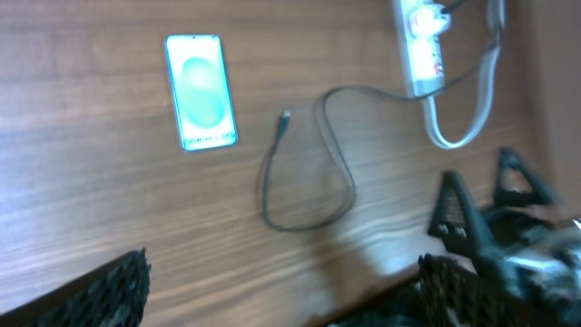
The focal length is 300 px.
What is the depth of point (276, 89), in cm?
44.0
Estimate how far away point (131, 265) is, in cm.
8.6
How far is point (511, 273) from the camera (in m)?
0.276
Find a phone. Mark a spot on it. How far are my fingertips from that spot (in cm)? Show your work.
Where the fingertips would meet: pixel (287, 268), depth ≈ 9.5 cm
Phone: pixel (196, 63), depth ≈ 38.7 cm
Ahead = object depth - fingertip depth = 38.7 - 9.5 = 29.2 cm
Right of the fingertips ≈ -12.4 cm
Down from the fingertips ≈ -16.8 cm
Straight-line distance = sqrt(ahead^2 + right^2 + down^2) = sqrt(29.2^2 + (-12.4)^2 + (-16.8)^2) = 35.9 cm
